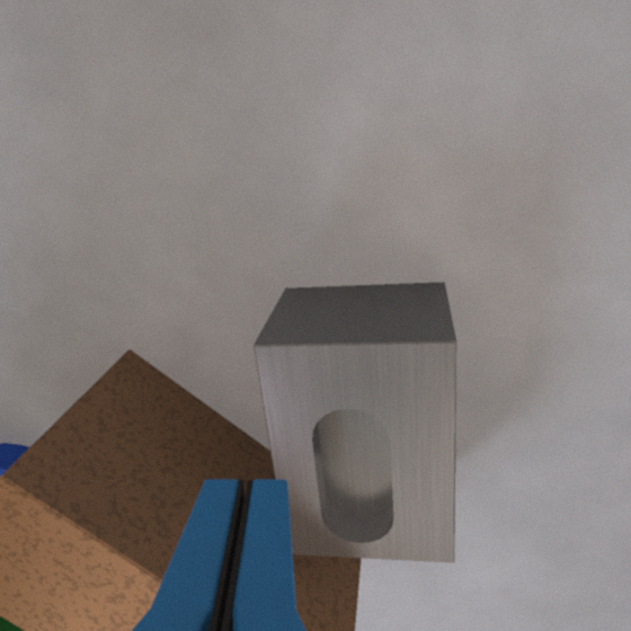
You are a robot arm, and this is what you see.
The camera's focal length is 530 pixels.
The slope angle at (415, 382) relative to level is 0°.
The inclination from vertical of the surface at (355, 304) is 0°.
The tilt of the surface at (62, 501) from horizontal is 90°.
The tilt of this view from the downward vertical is 26°.
